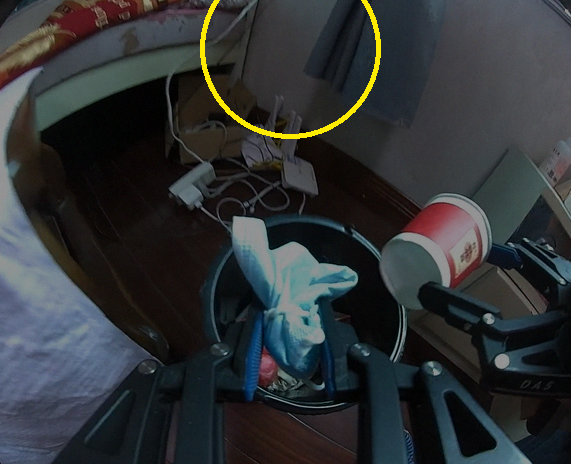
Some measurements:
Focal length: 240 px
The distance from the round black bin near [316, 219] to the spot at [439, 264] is 21.6cm.
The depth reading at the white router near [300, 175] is 70.2cm.
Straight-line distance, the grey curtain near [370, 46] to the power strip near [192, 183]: 53.8cm.
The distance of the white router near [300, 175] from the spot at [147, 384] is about 68.8cm.
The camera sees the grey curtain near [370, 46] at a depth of 37.8cm.
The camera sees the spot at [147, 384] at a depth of 5.3cm.
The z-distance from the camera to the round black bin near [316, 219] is 32.2cm.
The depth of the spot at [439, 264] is 11.3cm.
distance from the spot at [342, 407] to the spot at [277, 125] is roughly 86.2cm
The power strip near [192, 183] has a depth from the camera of 57.4cm.
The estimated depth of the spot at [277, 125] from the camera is 83.0cm.
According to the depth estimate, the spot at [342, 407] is 17.9cm from the camera.
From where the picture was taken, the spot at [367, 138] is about 69.6cm away.
